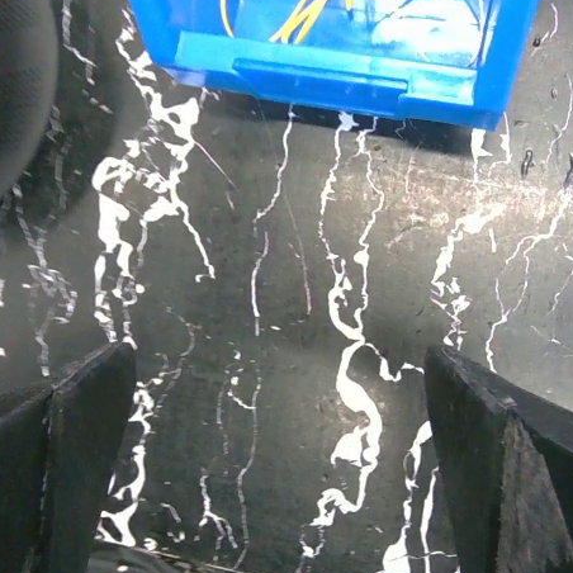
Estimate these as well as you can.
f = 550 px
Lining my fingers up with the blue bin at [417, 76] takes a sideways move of 0.05 m to the right.
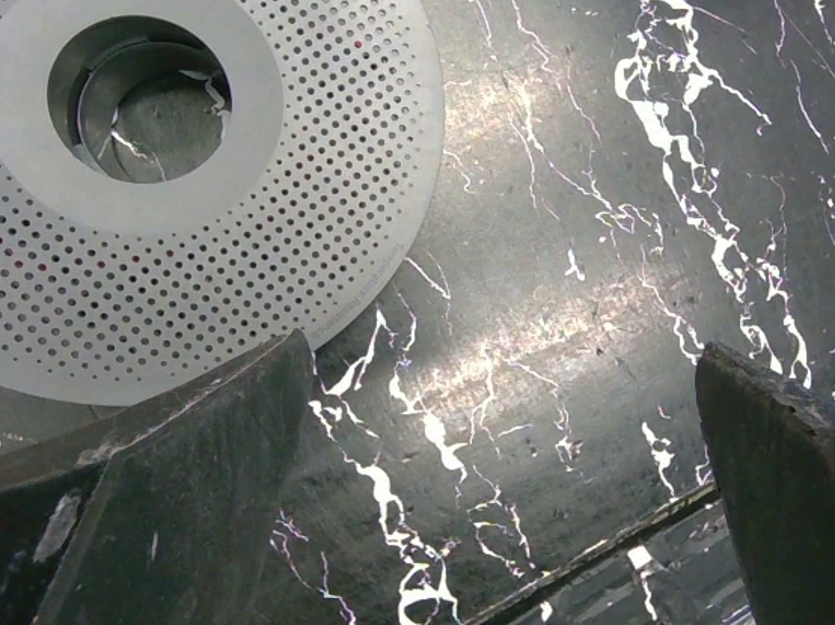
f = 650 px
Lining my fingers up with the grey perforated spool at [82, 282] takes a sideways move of 0.13 m to the left.
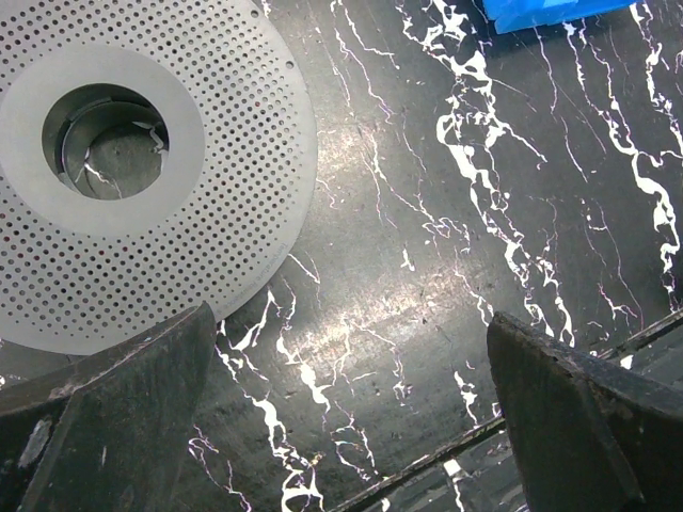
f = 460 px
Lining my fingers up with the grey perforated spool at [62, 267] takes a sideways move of 0.13 m to the left.
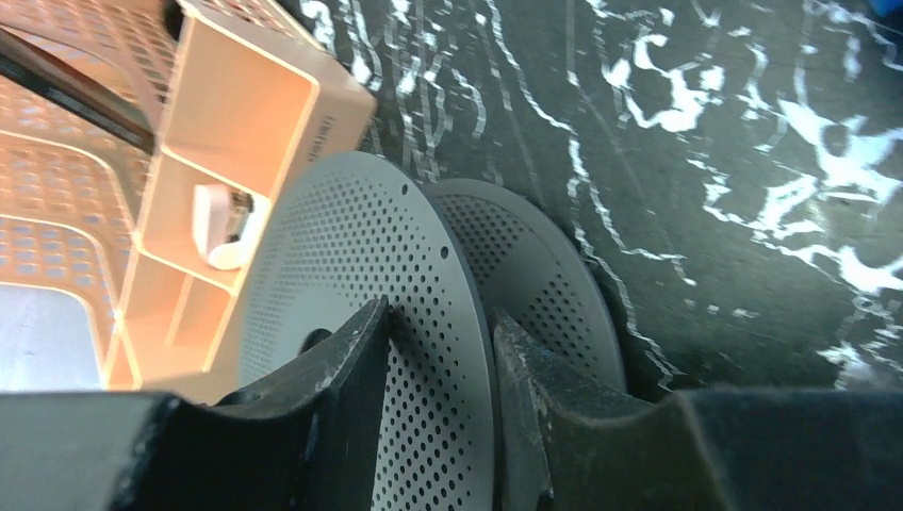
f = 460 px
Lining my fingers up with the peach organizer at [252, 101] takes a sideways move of 0.12 m to the left.
